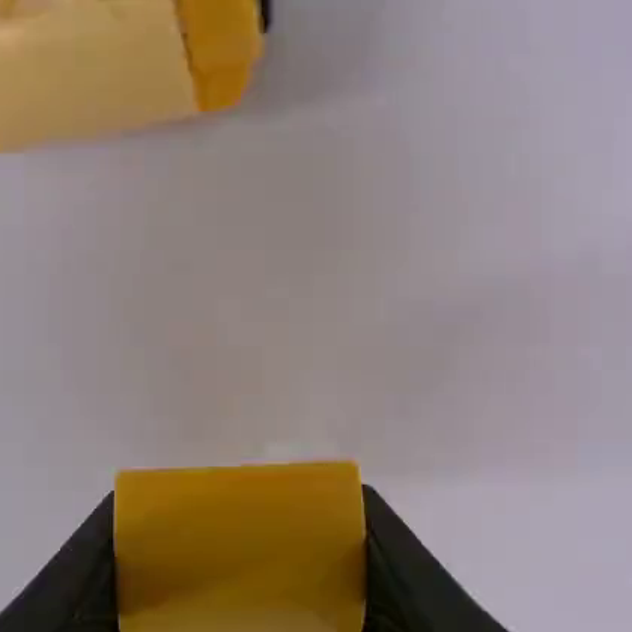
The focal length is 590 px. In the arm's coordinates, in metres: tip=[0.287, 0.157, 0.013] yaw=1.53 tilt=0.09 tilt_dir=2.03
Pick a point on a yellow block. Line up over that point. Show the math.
Yellow block: pixel (241, 554)
Where the gripper would land: (246, 521)
Gap right in the image ≈ -0.002 m
Gap up in the image ≈ 0.011 m, after correcting for the viewing angle (in raw pixels, the point is below the landing spot)
Image right, in the arm's axes = (cos(yaw), sin(yaw)) = (cos(1.53), sin(1.53)) = (0.041, 0.999)
Image up, in the arm's axes = (-sin(yaw), cos(yaw)) = (-0.999, 0.041)
Move = gap right × image right + gap up × image up = -0.002 × (0.041, 0.999) + 0.011 × (-0.999, 0.041) = (-0.011, -0.002) m
New position = tip + move = (0.287, 0.157) + (-0.011, -0.002) = (0.276, 0.155) m
Distance to move = √((-0.011)² + (-0.002)²) = 0.011 m
Lined up before the move (within 0.02 m)? 0.011 < 0.02, so yes
